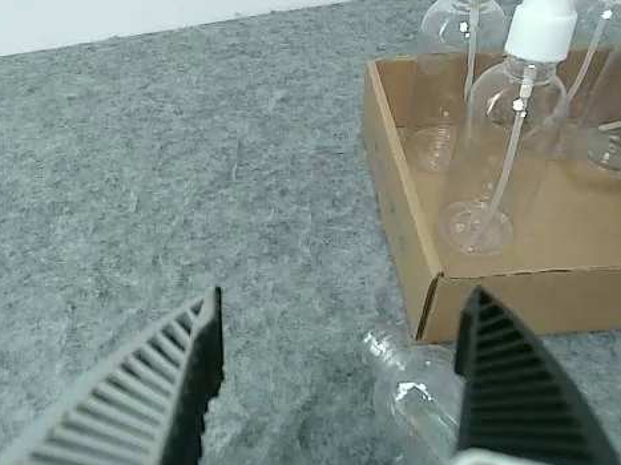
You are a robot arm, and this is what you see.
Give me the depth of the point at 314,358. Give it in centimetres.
26.6 cm
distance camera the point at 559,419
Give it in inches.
3.5 in
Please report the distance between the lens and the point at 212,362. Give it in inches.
4.6 in
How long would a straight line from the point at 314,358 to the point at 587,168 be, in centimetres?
19.7 cm
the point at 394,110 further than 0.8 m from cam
no
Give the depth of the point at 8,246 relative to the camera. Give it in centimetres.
30.9 cm
